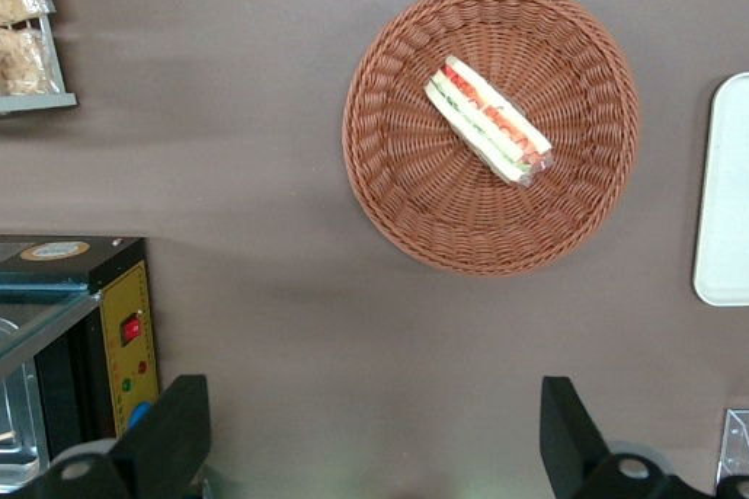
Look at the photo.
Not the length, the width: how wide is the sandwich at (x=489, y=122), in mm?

Looks like 54 mm.

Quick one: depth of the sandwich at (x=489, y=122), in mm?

It's 513 mm away.

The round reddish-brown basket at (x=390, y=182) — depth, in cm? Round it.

Around 60 cm.

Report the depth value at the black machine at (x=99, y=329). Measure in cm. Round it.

Maybe 53 cm.

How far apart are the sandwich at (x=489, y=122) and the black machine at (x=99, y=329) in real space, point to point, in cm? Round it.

Around 42 cm.

